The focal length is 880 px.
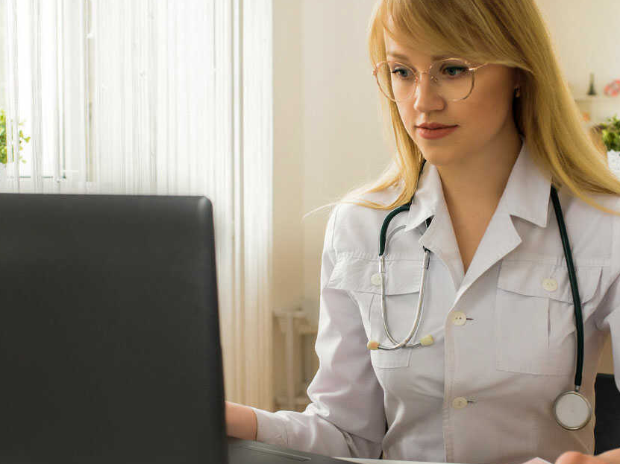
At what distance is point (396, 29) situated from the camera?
1283 millimetres

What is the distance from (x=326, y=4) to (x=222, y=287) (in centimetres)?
116

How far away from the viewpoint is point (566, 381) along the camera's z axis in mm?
1269

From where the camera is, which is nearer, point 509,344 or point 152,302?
point 152,302

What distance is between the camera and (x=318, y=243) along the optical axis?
10.3ft

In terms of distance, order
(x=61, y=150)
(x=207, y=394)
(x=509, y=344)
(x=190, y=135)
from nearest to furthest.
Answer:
(x=207, y=394) < (x=509, y=344) < (x=61, y=150) < (x=190, y=135)

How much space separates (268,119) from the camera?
9.27ft

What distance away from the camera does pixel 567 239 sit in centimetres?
128

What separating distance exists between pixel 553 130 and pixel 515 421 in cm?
44

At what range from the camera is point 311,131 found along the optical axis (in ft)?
10.4

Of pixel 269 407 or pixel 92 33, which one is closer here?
pixel 92 33

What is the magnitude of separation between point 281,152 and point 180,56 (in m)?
0.71

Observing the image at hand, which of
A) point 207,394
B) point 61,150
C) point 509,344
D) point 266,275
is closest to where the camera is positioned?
point 207,394

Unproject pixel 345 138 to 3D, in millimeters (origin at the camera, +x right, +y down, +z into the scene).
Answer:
(125, -331, 3130)

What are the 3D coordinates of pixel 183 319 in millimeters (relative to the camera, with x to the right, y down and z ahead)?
(-87, 61, 610)

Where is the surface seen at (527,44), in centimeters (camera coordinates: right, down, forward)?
(32, -28, 129)

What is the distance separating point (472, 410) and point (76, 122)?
1.12m

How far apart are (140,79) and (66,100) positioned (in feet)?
0.99

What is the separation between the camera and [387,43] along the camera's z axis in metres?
1.32

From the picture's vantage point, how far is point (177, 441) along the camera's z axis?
634 millimetres

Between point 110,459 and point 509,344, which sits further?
point 509,344

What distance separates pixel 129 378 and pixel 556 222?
2.77 feet

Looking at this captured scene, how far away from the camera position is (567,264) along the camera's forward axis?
1.26 metres
